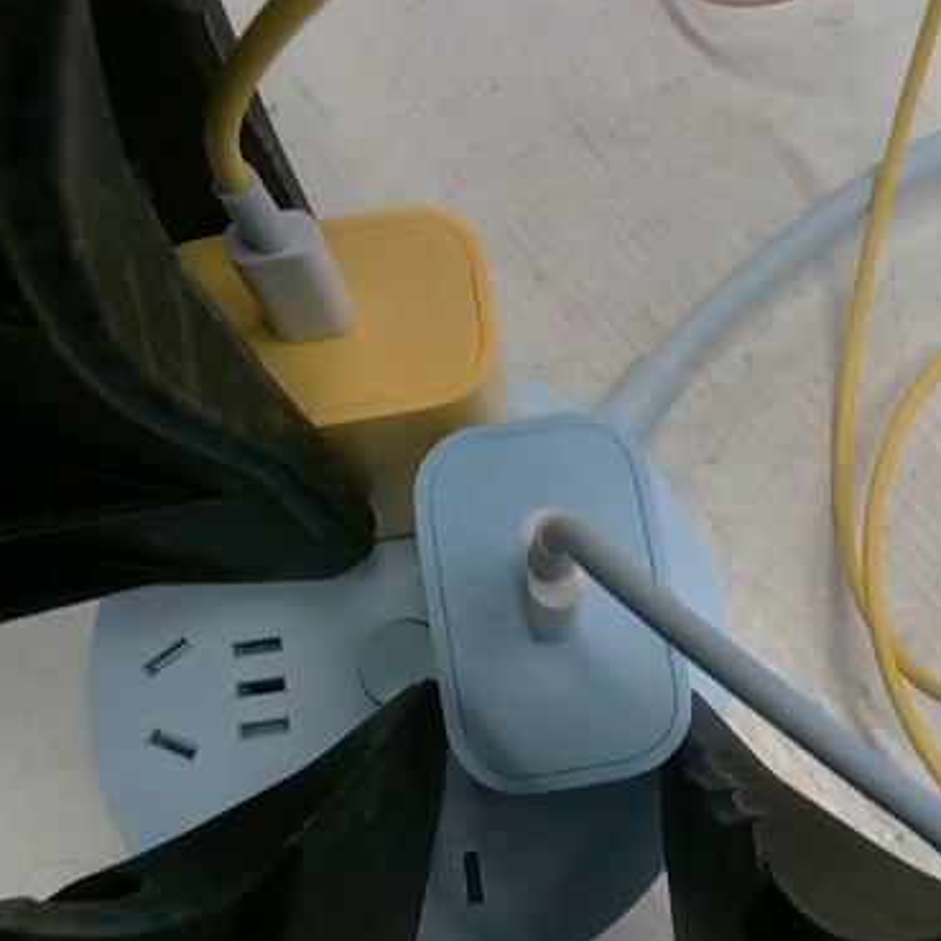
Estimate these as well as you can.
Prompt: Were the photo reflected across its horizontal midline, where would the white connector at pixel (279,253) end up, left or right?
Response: left

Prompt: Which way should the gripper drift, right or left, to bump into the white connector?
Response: left

